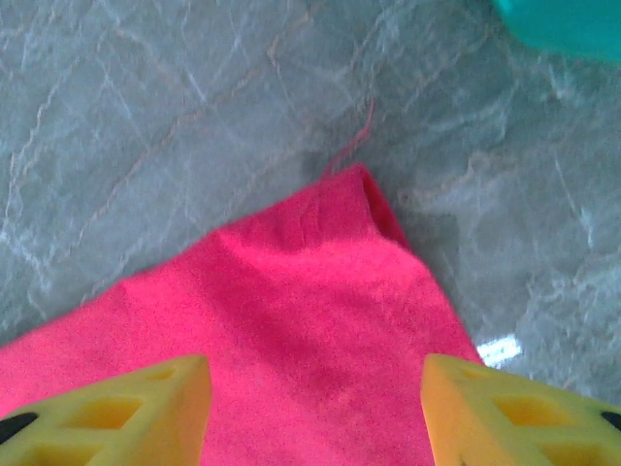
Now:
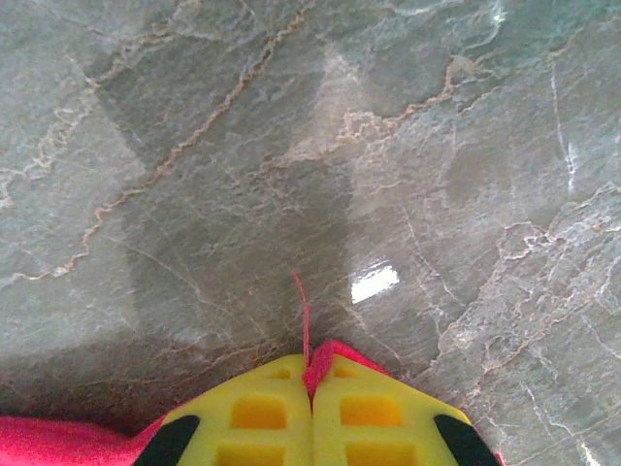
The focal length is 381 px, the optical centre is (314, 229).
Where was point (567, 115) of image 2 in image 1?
[575, 187]
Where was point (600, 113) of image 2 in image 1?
[606, 185]
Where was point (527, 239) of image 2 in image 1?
[555, 284]
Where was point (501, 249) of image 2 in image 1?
[531, 291]
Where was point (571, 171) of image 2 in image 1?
[588, 230]
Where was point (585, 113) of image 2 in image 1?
[592, 185]
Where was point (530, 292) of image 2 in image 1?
[567, 332]
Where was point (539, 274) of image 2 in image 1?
[573, 315]
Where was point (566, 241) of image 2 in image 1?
[596, 288]
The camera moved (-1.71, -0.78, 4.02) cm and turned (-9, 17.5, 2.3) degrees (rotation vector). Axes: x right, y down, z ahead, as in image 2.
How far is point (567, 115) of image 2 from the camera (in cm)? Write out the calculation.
Match in image 1: (575, 187)
Lens distortion: small
With the camera's turn undone = (575, 187) rotated by (9, -17.5, -2.3) degrees = (432, 128)
Disparity in x = 432 − 567 = -135 px
Pixels from centre = 432 − 314 = 118 px
Depth = (focal length × move right − pixels from centre × move ahead) ÷ disparity = (381 × (-1.71) − 118 × 4.02) ÷ (-135) = (-651.51 − 474.36) ÷ (-135) = -1125.87 ÷ (-135) = 8.3 cm
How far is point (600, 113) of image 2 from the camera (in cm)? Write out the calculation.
Match in image 1: (606, 185)
Lens distortion: small
With the camera's turn undone = (606, 185) rotated by (9, -17.5, -2.3) degrees = (455, 126)
Disparity in x = 455 − 600 = -145 px
Pixels from centre = 455 − 314 = 141 px
Depth = (focal length × move right − pixels from centre × move ahead) ÷ disparity = (381 × (-1.71) − 141 × 4.02) ÷ (-145) = (-651.51 − 566.82) ÷ (-145) = -1218.33 ÷ (-145) = 8.4 cm
